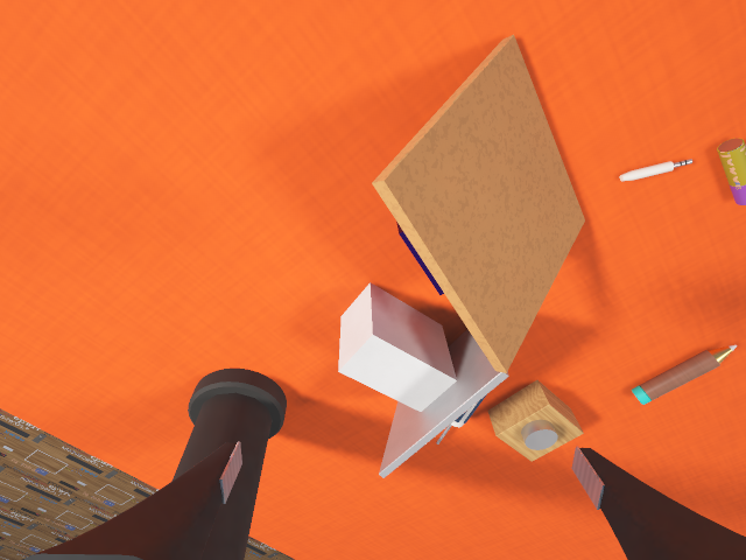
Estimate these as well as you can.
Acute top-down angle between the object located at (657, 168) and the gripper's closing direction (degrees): 15
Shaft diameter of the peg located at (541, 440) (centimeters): 3
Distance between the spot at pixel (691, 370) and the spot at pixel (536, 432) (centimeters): 16
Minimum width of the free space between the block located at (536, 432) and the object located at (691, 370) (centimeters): 6
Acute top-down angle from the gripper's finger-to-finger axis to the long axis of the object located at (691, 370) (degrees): 44
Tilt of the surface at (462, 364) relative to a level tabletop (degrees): 72
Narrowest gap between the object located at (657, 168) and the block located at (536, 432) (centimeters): 20
